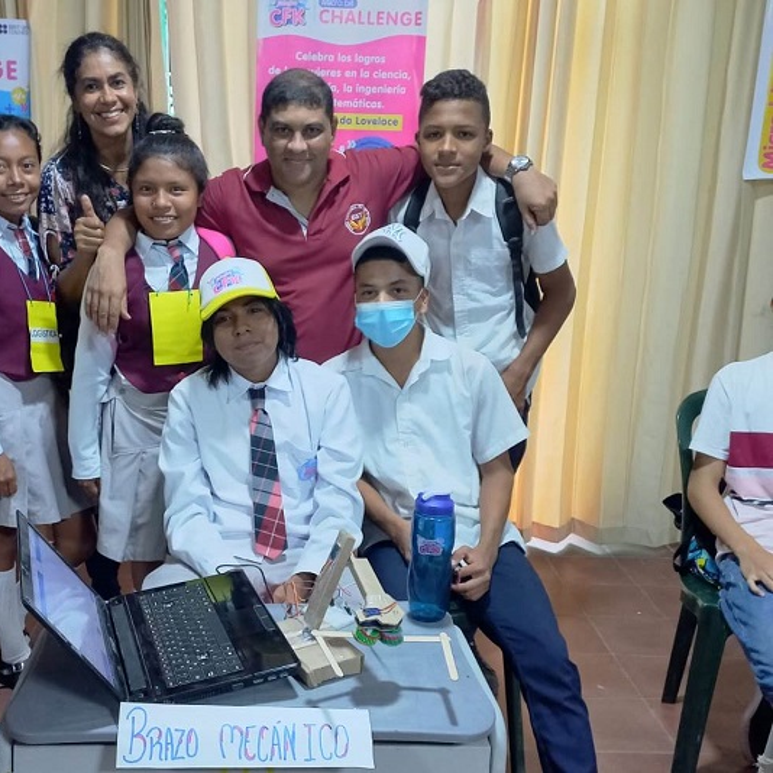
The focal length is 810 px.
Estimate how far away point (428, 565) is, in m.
1.400
